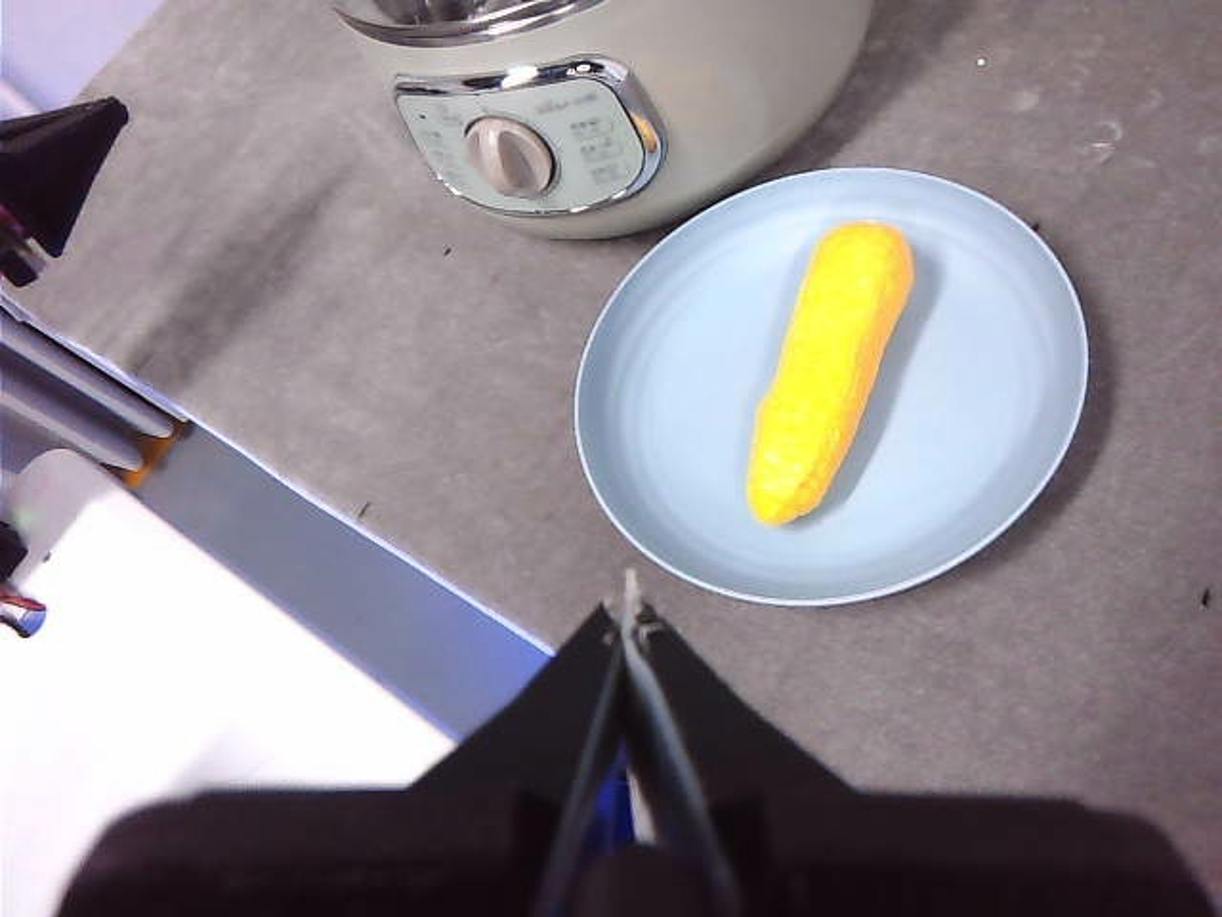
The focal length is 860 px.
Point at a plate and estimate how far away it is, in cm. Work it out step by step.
Position in the image: (974, 409)
Opposite edges: (577, 433), (1085, 341)
Span in pixels = sqrt((1085 - 577)^2 + (433 - 341)^2) = 516 px
Actual span: about 19.6 cm
Distance from the camera = focal length * actual span / span in pixels = 860 * 19.6 / 516 = 32.7 cm
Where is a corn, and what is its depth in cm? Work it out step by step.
Position in the image: (860, 272)
Opposite edges: (772, 523), (877, 224)
Span in pixels = sqrt((877 - 772)^2 + (523 - 224)^2) = 317 px
Actual span: about 12.7 cm
Distance from the camera = focal length * actual span / span in pixels = 860 * 12.7 / 317 = 34.5 cm
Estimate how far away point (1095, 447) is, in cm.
31.3
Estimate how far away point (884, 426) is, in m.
0.339
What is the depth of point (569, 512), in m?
0.376
